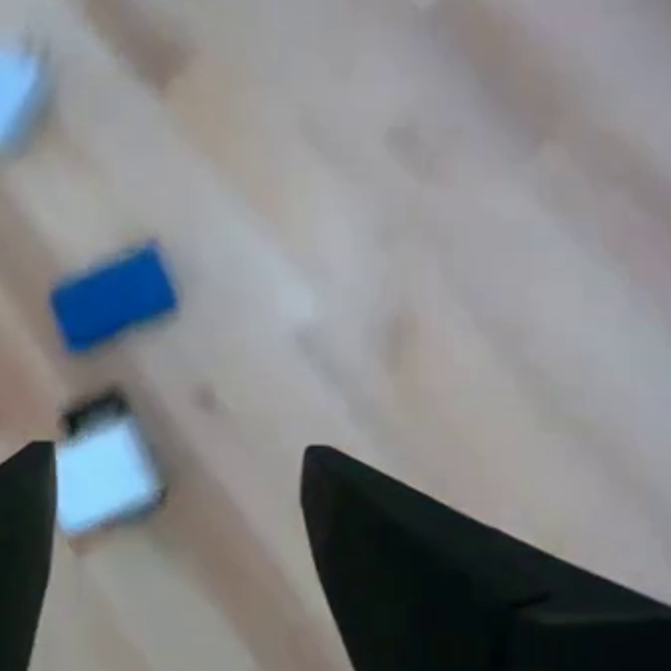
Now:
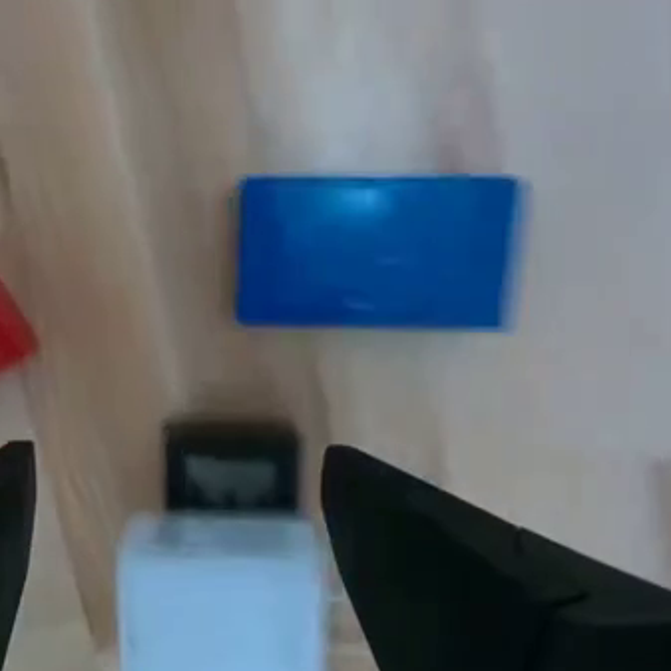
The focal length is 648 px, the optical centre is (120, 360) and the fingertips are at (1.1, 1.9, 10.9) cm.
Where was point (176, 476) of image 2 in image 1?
[73, 429]
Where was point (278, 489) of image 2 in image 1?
[117, 411]
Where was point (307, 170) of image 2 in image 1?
[79, 275]
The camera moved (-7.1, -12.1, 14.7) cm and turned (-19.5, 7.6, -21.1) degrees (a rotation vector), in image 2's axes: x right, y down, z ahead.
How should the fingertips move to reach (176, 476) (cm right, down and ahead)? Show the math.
In image 1: (73, 429)
Lens distortion: small
With the camera's turn undone = (73, 429) rotated by (19.5, -7.6, 21.1) degrees = (3, 170)
Shift in y = 170 − 476 = -306 px
Pixels from centre = 170 − 360 = -190 px
Depth = (focal length × move down − pixels from centre × move ahead) ÷ shift = (648 × (-12.1) − (-190) × 14.7) ÷ (-306) = (-7840.8 − (-2793)) ÷ (-306) = -5047.8 ÷ (-306) = 16.5 cm
Right of the camera = (x − centre x) × depth ÷ focal length = (176 − 120) × 16.5 ÷ 648 = 1.4 cm
Down from the camera = (y − centre y) × depth ÷ focal length = (476 − 360) × 16.5 ÷ 648 = 3.0 cm
Offset = (right, down, depth) − fingertips = (1.4, 3.0, 16.5) − (1.1, 1.9, 10.9) = (0.3, 1.1, 5.6) cm
Would closing now pinch that exact spot? no
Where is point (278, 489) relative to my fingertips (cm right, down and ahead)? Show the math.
In image 1: (117, 411)
Lens distortion: small
With the camera's turn undone = (117, 411) rotated by (19.5, -7.6, 21.1) degrees = (53, 169)
Shift in y = 169 − 489 = -320 px
Pixels from centre = 169 − 360 = -191 px
Depth = (focal length × move down − pixels from centre × move ahead) ÷ shift = (648 × (-12.1) − (-191) × 14.7) ÷ (-320) = (-7840.8 − (-2807.7)) ÷ (-320) = -5033.1 ÷ (-320) = 15.7 cm
Right of the camera = (x − centre x) × depth ÷ focal length = (278 − 120) × 15.7 ÷ 648 = 3.8 cm
Down from the camera = (y − centre y) × depth ÷ focal length = (489 − 360) × 15.7 ÷ 648 = 3.1 cm
Offset = (right, down, depth) − fingertips = (3.8, 3.1, 15.7) − (1.1, 1.9, 10.9) = (2.7, 1.2, 4.8) cm
Would closing now pinch that exact spot? no
